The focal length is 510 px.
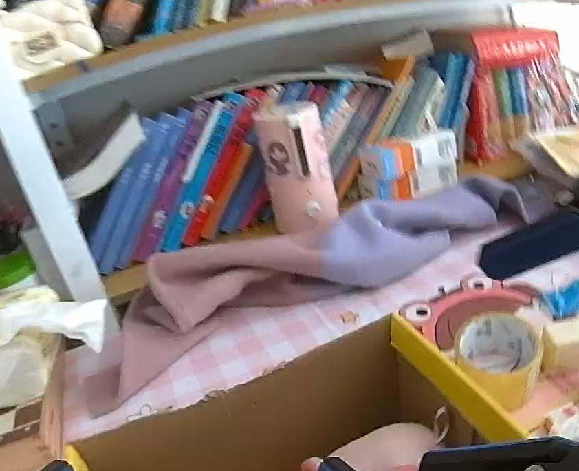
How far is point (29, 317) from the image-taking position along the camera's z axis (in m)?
0.42

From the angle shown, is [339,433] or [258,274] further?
[258,274]

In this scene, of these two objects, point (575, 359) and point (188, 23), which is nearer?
point (575, 359)

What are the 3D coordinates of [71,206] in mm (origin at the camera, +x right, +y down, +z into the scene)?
(-253, -40, 565)

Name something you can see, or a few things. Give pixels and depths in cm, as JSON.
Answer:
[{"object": "cardboard box", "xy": [231, 421], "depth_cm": 31.7}, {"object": "tabletop", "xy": [197, 352], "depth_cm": 54.8}]

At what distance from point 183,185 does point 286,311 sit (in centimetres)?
22.4

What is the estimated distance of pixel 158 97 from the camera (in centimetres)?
78.6

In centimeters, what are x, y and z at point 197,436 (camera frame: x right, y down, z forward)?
(-5.8, 13.0, 31.1)

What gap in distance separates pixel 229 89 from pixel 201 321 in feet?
1.02

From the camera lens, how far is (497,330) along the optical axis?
0.45 m

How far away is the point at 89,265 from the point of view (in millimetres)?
583

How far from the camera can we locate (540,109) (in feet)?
2.50

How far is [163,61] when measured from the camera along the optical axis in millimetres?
650

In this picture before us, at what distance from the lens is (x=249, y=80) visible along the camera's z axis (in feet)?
2.27

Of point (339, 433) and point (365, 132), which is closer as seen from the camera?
point (339, 433)

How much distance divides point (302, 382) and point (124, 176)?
0.43 m

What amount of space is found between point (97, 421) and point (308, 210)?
0.36 meters

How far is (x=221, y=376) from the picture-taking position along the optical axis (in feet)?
1.65
